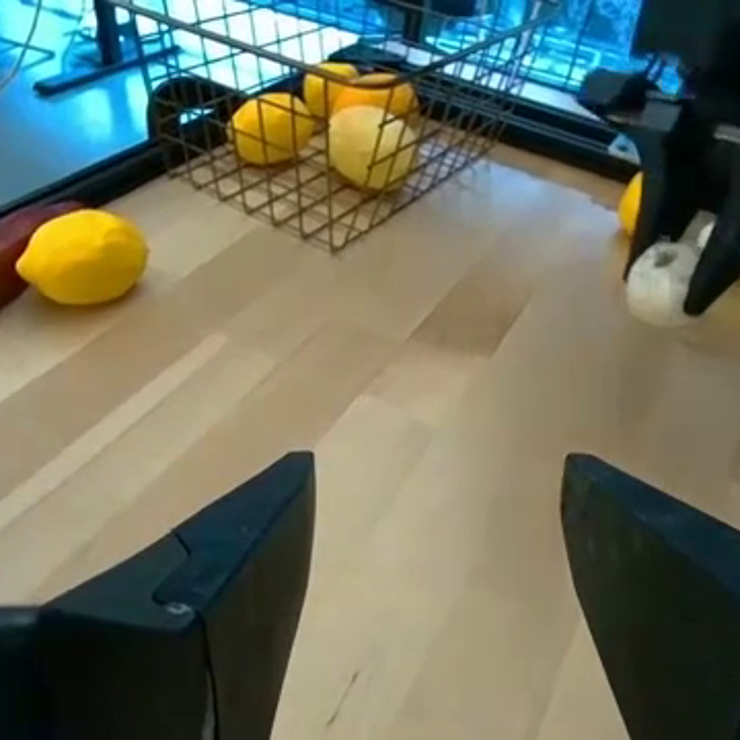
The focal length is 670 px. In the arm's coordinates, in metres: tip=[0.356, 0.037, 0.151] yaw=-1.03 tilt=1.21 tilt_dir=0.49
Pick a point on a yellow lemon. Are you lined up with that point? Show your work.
Yellow lemon: pixel (83, 260)
Where the gripper would land, going straight down: below the picture
Error right in the picture ~ -0.152 m
Error up in the picture ~ 0.239 m
Picture right, in the arm's axes = (cos(yaw), sin(yaw)) = (cos(-1.03), sin(-1.03)) = (0.515, -0.857)
Picture up, in the arm's axes = (-sin(yaw), cos(yaw)) = (0.857, 0.515)
Move = error right * picture right + error up * picture up = -0.152 * (0.515, -0.857) + 0.239 * (0.857, 0.515) = (0.127, 0.253) m
Target = tip + move = (0.356, 0.037) + (0.127, 0.253) = (0.483, 0.290) m
Distance to move = sqrt(0.127**2 + 0.253**2) = 0.283 m
Lined up (within 0.02 m)? 0.283 >= 0.02, so no
